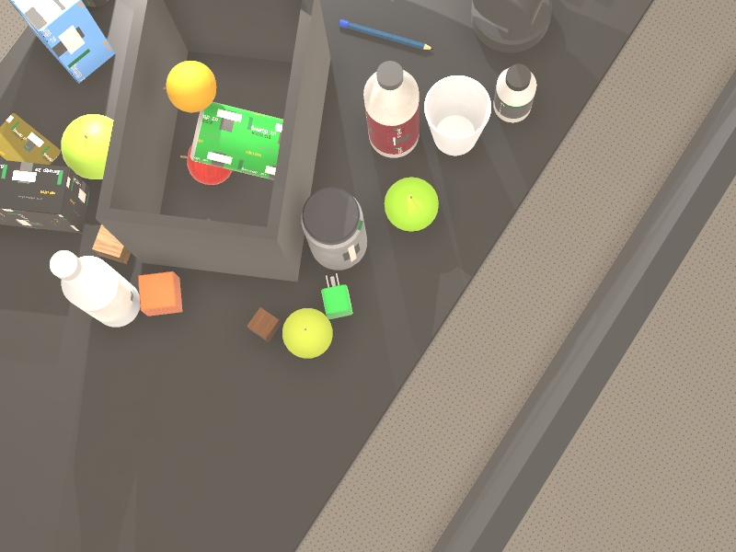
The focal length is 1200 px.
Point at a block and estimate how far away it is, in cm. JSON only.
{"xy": [264, 324], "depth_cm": 146.1}
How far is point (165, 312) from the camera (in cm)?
148.5
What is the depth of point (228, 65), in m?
1.560
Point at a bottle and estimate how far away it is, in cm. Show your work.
Pixel: (514, 93)
Endpoints: (496, 89), (534, 97)
Apparent size = √((534 - 496)² + (97 - 89)²) = 39 px
Physical size ≈ 4.7 cm
Depth = focal length · physical size / apparent size = 1200 · 4.7 / 39 = 144.6 cm
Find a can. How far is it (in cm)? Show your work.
Pixel: (237, 140)
Endpoints: (231, 169), (245, 109)
Apparent size = √((245 - 231)² + (169 - 109)²) = 62 px
Physical size ≈ 7.3 cm
Depth = focal length · physical size / apparent size = 1200 · 7.3 / 62 = 141.3 cm
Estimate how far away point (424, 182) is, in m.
1.467
